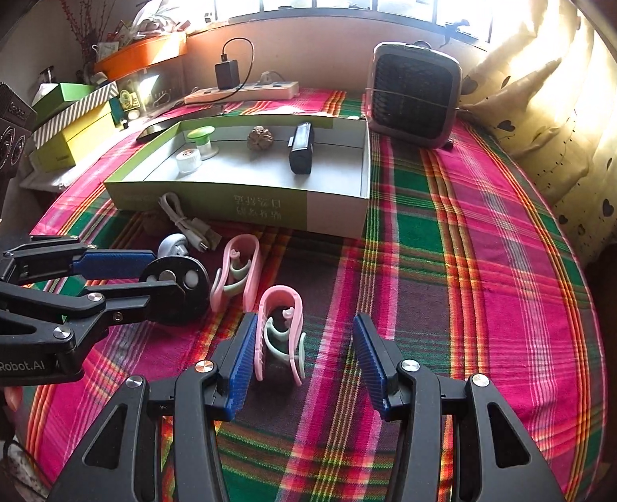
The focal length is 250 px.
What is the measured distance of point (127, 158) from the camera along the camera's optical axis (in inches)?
11.27

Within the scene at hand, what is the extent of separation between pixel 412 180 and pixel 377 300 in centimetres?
14.3

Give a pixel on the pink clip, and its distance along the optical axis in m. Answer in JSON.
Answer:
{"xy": [280, 333], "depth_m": 0.111}

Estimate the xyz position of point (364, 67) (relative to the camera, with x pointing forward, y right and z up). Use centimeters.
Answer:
(44.2, 12.9, 42.2)

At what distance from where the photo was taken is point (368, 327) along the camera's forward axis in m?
0.100

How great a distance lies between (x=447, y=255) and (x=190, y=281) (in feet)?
0.563

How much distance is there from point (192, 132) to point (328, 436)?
0.973 ft

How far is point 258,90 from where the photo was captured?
40.2cm

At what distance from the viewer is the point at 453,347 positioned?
11.6 cm

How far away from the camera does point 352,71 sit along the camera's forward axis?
457 millimetres

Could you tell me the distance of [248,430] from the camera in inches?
3.60

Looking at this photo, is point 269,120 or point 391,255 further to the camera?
point 269,120

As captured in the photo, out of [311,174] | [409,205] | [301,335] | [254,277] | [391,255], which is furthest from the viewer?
[311,174]

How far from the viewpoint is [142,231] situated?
177 millimetres

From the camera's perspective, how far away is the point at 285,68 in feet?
1.601

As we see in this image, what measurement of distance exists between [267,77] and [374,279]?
486 millimetres

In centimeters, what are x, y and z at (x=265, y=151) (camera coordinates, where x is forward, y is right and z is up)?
(25.0, -4.6, 10.8)

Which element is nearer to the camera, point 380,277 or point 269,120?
point 380,277
